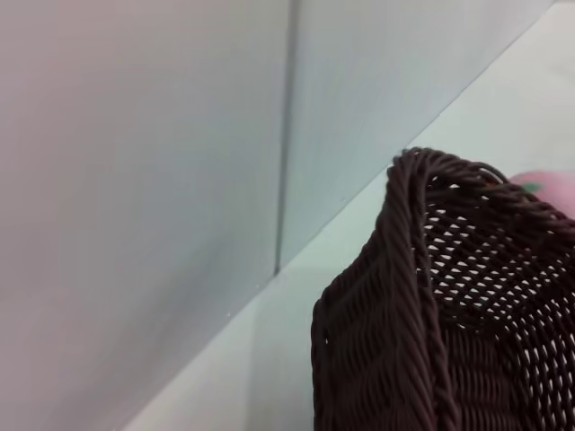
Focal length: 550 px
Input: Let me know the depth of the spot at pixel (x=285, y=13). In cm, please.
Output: approximately 26.6 centimetres
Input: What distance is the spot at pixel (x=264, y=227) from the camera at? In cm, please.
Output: approximately 36.4 centimetres
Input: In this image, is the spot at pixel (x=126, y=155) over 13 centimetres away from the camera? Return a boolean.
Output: true
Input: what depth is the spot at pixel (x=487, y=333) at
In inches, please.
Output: approximately 14.8 inches
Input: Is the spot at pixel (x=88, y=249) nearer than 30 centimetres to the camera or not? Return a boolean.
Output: true
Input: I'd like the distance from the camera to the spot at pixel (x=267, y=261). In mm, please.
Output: approximately 393 millimetres
